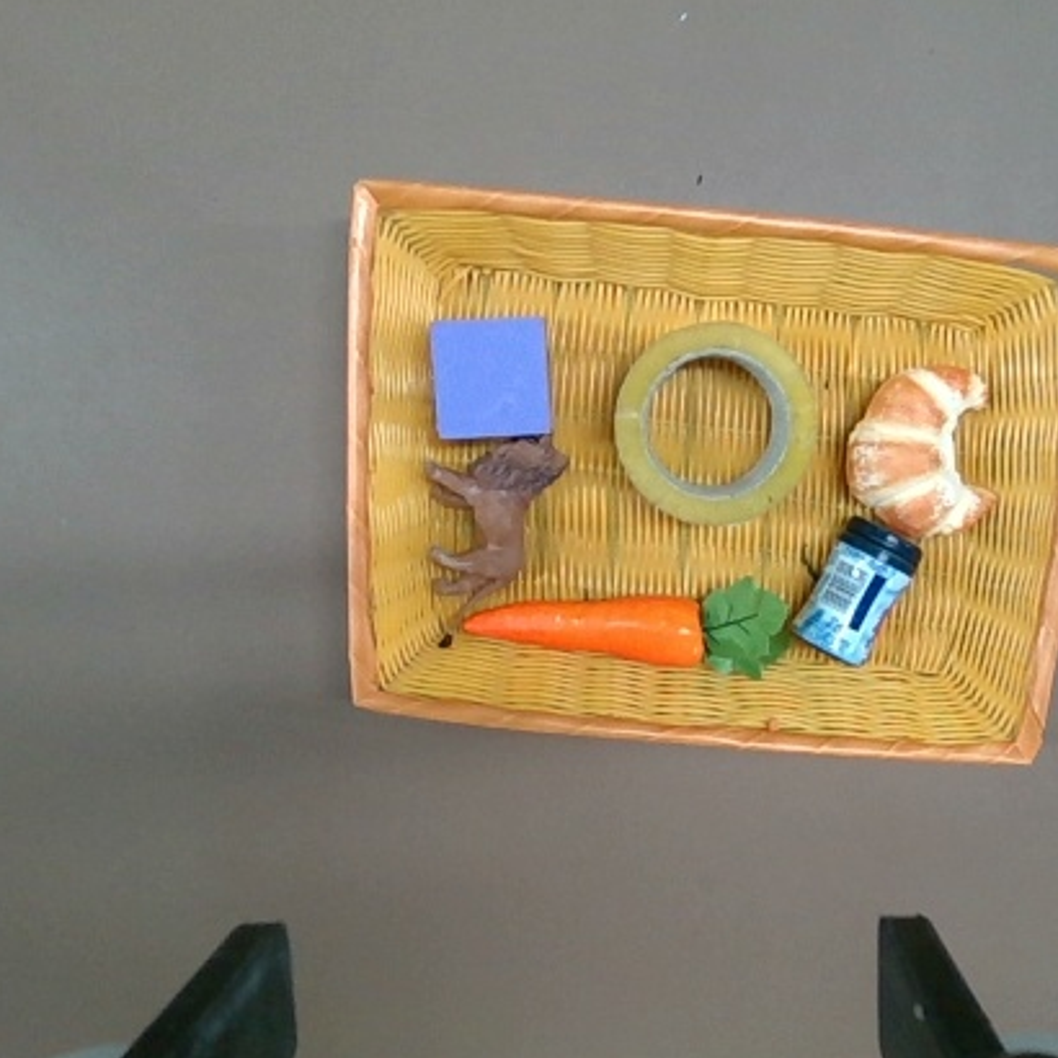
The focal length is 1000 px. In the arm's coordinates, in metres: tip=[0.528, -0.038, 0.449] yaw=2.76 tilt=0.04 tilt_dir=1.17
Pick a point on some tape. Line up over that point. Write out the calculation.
Tape: pixel (716, 424)
Going straight down, the gripper lands at: (629, 559)
Gap right in the picture ~ 0.053 m
Gap up in the picture ~ 0.078 m
Picture right, in the arm's axes = (cos(yaw), sin(yaw)) = (cos(2.76), sin(2.76)) = (-0.928, 0.372)
Picture up, in the arm's axes = (-sin(yaw), cos(yaw)) = (-0.372, -0.928)
Move = gap right * picture right + gap up * picture up = 0.053 * (-0.928, 0.372) + 0.078 * (-0.372, -0.928) = (-0.078, -0.053) m
Target = tip + move = (0.528, -0.038) + (-0.078, -0.053) = (0.450, -0.091) m
Distance to move = sqrt((-0.078)**2 + (-0.053)**2) = 0.094 m
Lined up already (within 0.02 m)? 0.094 >= 0.02, so no
